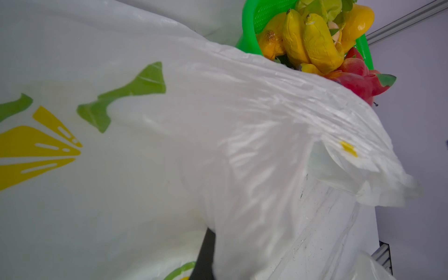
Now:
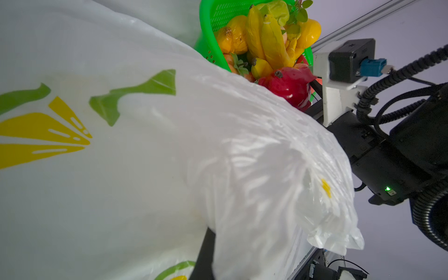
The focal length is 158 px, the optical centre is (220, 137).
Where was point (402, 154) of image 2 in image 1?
moved
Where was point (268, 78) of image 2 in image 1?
hidden
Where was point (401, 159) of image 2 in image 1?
moved
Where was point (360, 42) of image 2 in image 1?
moved
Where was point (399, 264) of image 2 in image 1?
out of view
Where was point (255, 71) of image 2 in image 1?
hidden
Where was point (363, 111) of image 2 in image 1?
moved
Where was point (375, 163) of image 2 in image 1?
out of view
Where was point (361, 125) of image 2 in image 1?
moved
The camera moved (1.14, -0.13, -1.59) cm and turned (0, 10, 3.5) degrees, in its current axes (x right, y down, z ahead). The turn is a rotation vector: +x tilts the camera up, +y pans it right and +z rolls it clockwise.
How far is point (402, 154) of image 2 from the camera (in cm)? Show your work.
In image 1: it moved, so can't triangulate
Estimated depth ≈ 16.5 cm
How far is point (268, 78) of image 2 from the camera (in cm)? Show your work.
In image 1: hidden, so can't triangulate
Estimated depth ≈ 28.5 cm
